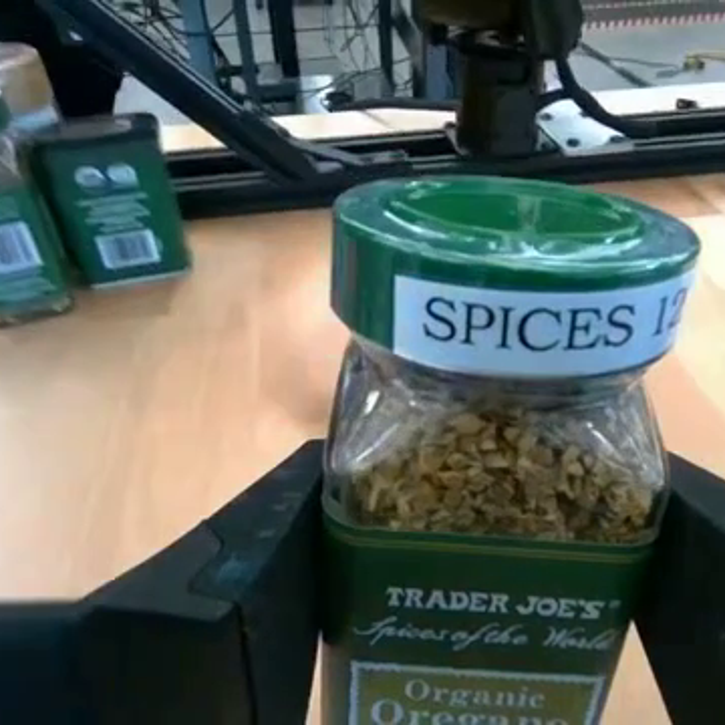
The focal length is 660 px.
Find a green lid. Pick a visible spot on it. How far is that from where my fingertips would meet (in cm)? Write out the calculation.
Where the fingertips would meet: at (467, 474), depth ≈ 10.9 cm
Green lid: at (470, 252), depth ≈ 6.7 cm
Ahead = object depth − fingertip depth = 6.7 − 10.9 = -4.2 cm
Right of the fingertips ≈ -0.4 cm
Down from the fingertips ≈ -3.0 cm
Distance = √(ahead² + right² + down²) = √((-4.2)² + (-0.4)² + (-3.0)²) = 5.2 cm
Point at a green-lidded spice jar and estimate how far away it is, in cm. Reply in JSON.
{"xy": [514, 280], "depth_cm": 6.4}
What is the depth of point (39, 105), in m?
0.33
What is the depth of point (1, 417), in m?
0.28
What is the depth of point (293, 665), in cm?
7.6
